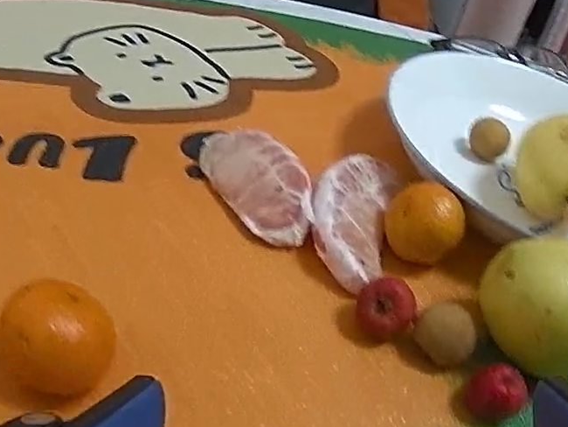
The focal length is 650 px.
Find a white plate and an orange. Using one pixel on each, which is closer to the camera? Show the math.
White plate: at (446, 101), depth: about 41.7 cm
Orange: at (425, 224), depth: about 30.5 cm
Depths: 30.5 < 41.7
Answer: orange
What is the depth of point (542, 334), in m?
0.258
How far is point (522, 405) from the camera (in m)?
0.257
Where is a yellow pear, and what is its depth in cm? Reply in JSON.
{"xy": [565, 164], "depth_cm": 33.0}
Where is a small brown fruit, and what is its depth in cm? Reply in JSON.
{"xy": [488, 135], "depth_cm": 39.6}
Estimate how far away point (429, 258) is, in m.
0.311
